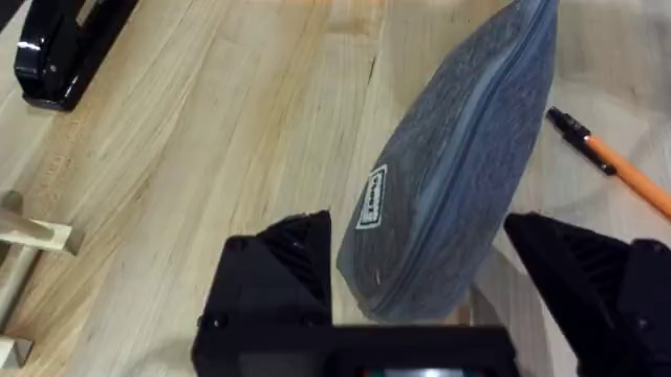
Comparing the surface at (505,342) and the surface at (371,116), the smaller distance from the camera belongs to the surface at (505,342).
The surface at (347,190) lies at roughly 269 mm from the camera.
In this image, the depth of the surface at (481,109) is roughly 181 mm.
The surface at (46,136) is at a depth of 284 mm.
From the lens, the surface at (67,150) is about 280 mm away.
